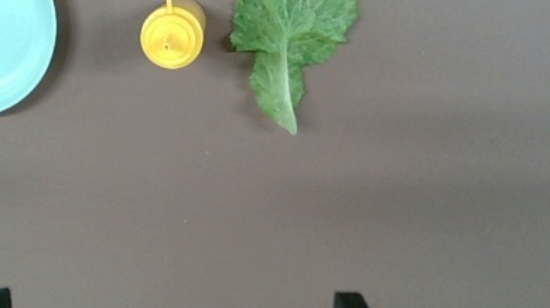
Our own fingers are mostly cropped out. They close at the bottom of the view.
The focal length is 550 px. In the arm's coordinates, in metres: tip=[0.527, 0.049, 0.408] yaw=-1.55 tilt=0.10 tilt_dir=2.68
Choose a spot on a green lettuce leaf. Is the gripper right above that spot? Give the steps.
Green lettuce leaf: pixel (297, 10)
Where the gripper would land: (218, 81)
Gap right in the image ≈ 0.078 m
Gap up in the image ≈ 0.072 m
Image right, in the arm's axes = (cos(yaw), sin(yaw)) = (cos(-1.55), sin(-1.55)) = (0.021, -1.000)
Image up, in the arm's axes = (-sin(yaw), cos(yaw)) = (1.000, 0.021)
Move = gap right × image right + gap up × image up = 0.078 × (0.021, -1.000) + 0.072 × (1.000, 0.021) = (0.074, -0.076) m
Target = tip + move = (0.527, 0.049) + (0.074, -0.076) = (0.601, -0.027) m
Length of the move = √(0.074² + (-0.076)²) = 0.106 m
Lined up (within 0.02 m)? 0.106 ≥ 0.02, so no
